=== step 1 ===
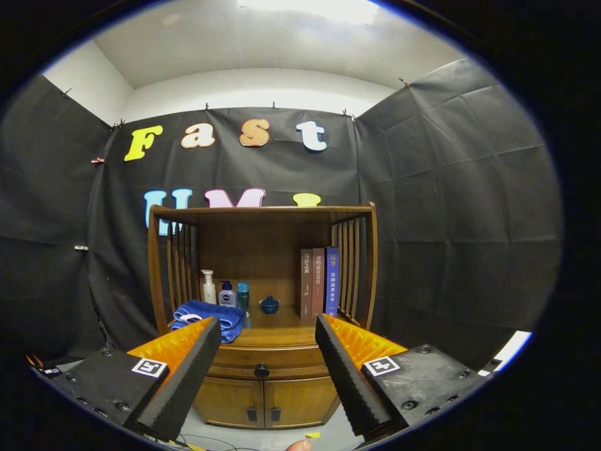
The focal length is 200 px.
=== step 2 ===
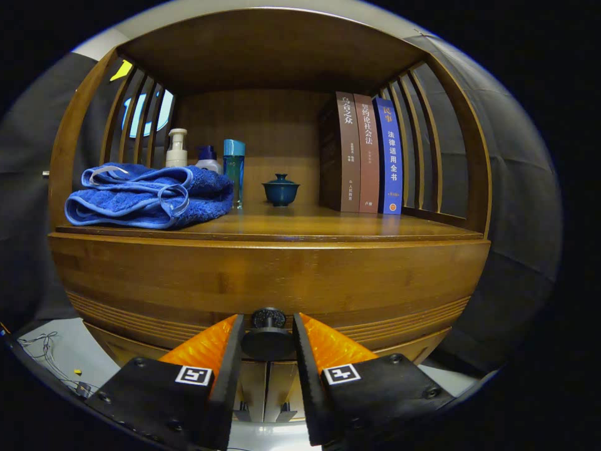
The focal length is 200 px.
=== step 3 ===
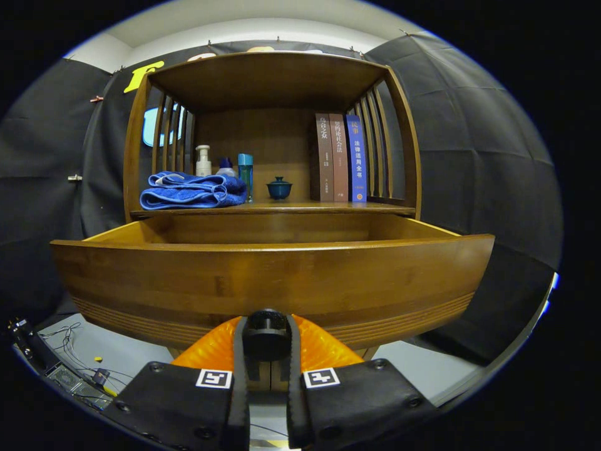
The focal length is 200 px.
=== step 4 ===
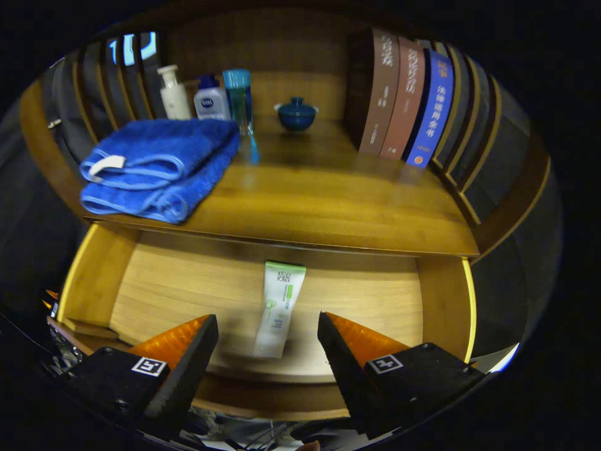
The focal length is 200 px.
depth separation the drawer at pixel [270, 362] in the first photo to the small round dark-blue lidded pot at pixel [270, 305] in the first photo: 226 millimetres.
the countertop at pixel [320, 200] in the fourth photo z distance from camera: 217 millimetres.
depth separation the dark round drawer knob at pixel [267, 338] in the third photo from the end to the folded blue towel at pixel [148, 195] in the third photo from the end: 33 millimetres.
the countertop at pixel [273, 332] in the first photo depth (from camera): 503 millimetres.
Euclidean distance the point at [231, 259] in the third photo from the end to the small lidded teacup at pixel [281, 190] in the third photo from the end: 259 millimetres.
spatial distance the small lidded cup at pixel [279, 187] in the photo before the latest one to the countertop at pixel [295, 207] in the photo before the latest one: 231 millimetres.
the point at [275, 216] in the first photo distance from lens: 553 millimetres.
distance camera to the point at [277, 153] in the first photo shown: 1233 millimetres.
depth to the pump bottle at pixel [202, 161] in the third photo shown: 485 millimetres.
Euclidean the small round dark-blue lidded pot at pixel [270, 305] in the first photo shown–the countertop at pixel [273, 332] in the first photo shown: 141 millimetres.
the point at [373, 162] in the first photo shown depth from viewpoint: 1240 millimetres.
